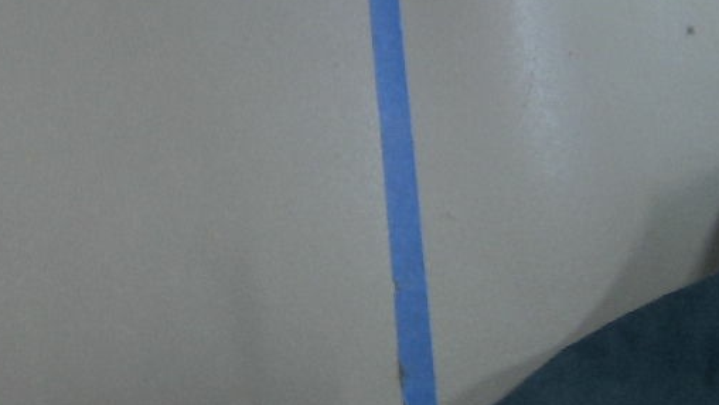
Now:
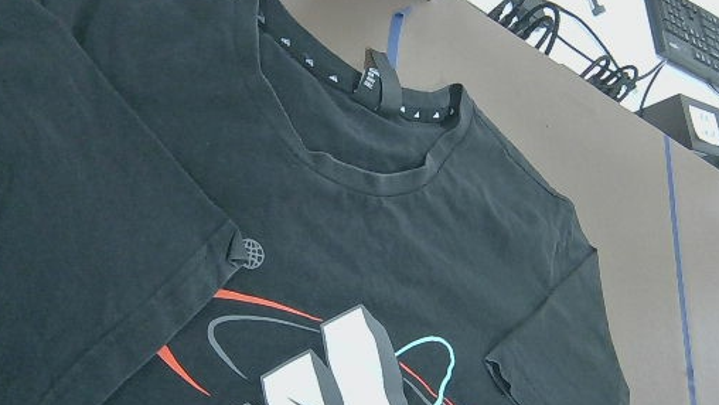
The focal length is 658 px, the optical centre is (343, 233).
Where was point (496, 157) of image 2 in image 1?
out of view
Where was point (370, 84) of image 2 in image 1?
out of view
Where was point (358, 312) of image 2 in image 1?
out of view
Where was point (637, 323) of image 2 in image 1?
out of view
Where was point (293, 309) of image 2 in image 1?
out of view
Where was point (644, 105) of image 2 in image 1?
out of view
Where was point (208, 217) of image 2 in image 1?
out of view
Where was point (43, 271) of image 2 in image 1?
out of view
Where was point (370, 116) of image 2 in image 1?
out of view
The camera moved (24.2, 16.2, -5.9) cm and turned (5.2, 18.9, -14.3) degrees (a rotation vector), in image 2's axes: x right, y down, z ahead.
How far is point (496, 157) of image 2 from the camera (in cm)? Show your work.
In image 1: out of view, so can't triangulate
Depth by eye ≈ 54.2 cm
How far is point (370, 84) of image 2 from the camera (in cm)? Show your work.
In image 1: out of view, so can't triangulate
Depth by eye ≈ 46.0 cm
